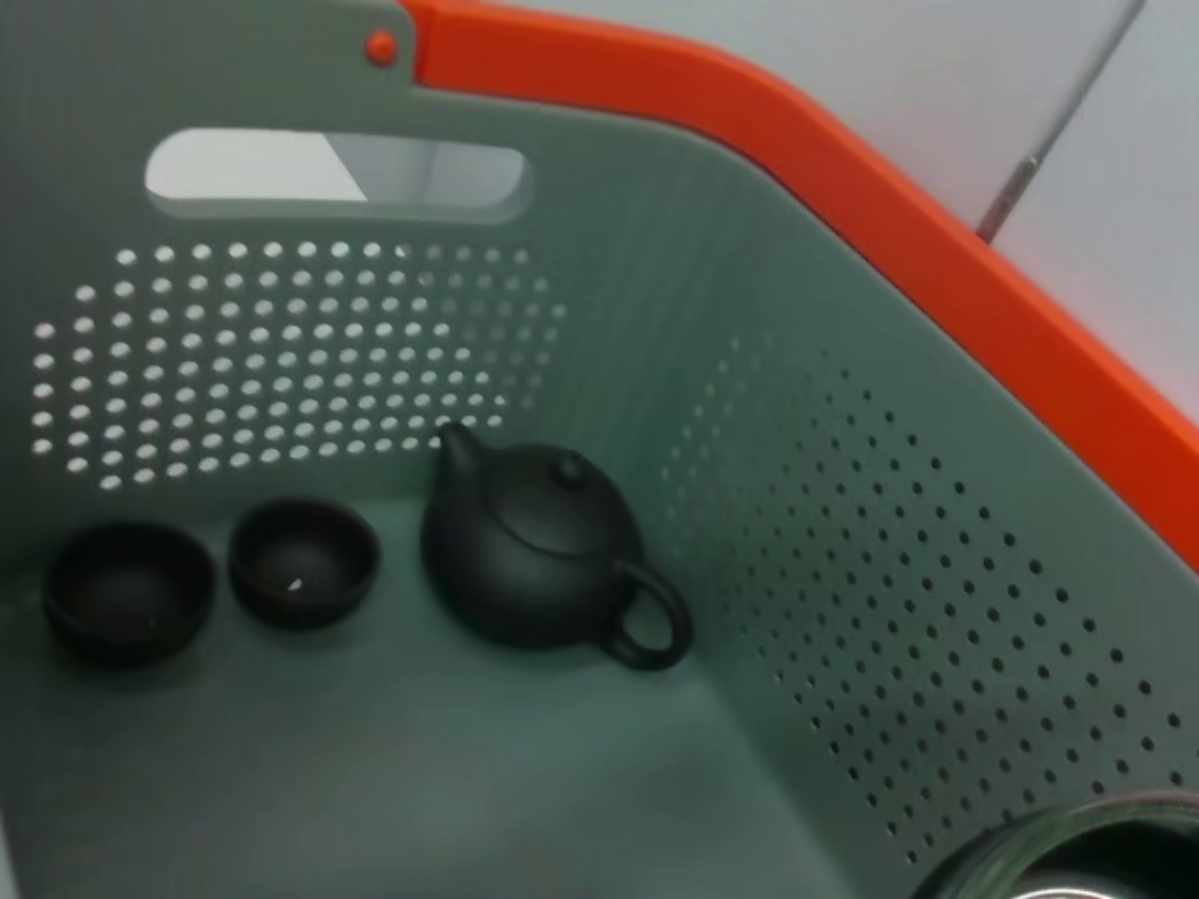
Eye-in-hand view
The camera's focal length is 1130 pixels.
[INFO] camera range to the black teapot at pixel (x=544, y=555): 39 cm
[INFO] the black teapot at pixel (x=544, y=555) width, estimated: 8 cm
